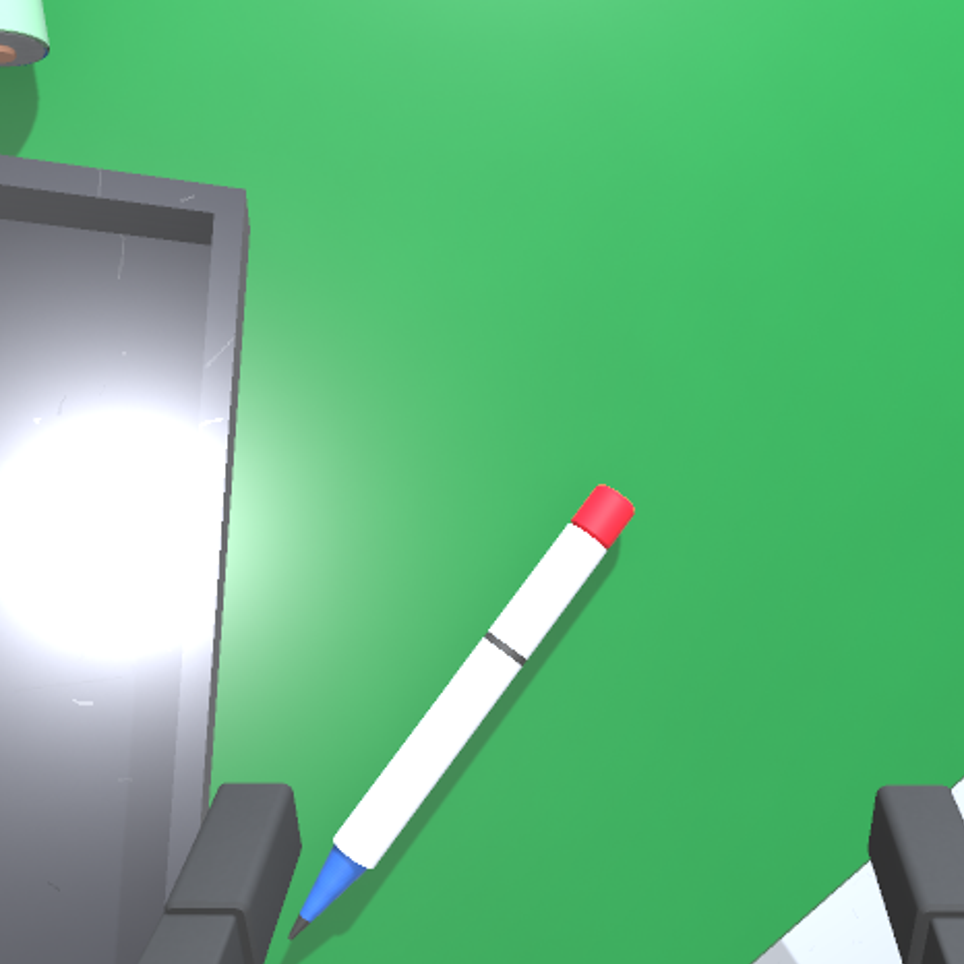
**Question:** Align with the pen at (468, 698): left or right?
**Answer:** left

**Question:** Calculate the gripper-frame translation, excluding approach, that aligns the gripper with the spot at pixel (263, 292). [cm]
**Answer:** That's 6.8 cm left and 3.7 cm up.

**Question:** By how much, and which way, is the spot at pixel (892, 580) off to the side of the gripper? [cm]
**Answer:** It comes to 7.6 cm right.

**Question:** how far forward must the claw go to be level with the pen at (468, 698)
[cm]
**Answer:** About 7.9 cm along the axis.

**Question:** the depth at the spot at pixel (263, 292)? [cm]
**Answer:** About 22.5 cm.

